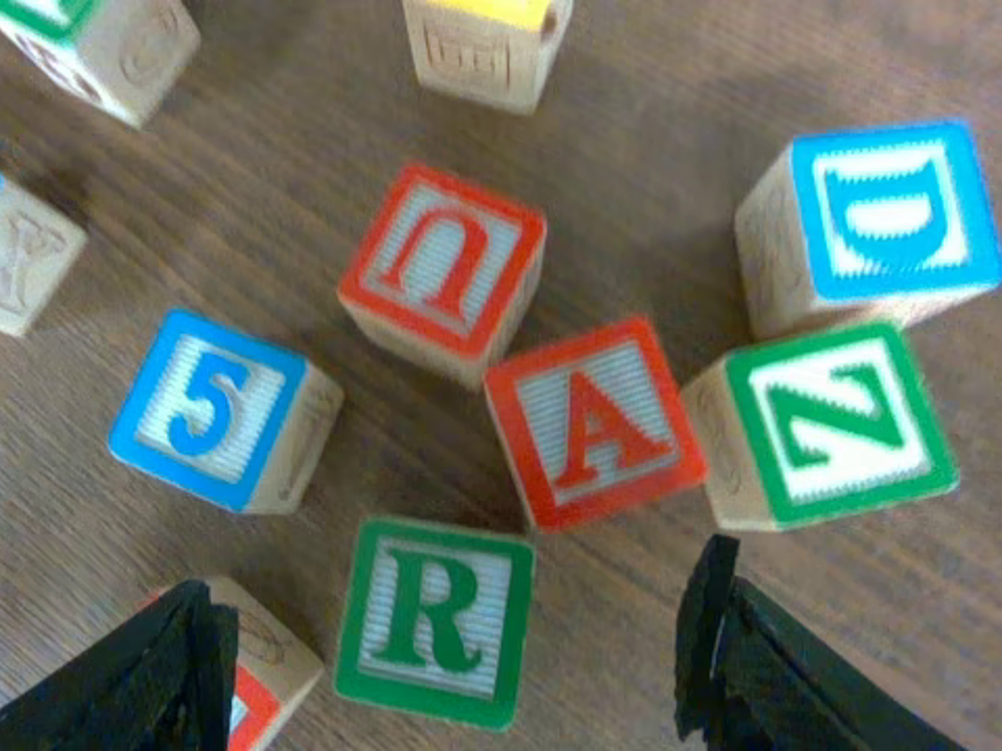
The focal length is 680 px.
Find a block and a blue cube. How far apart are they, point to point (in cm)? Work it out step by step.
Block: pixel (604, 455), depth ≈ 11.3 cm
Blue cube: pixel (224, 424), depth ≈ 12.2 cm
Offset across the image ≈ 6.6 cm
Depth offset = 12.2 − 11.3 = 0.9 cm
Total distance = √(offset across the image² + depth offset²) = √(6.6² + 0.9²) = 6.7 cm
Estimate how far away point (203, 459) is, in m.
0.122
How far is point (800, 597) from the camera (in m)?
0.133
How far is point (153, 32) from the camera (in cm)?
15.8
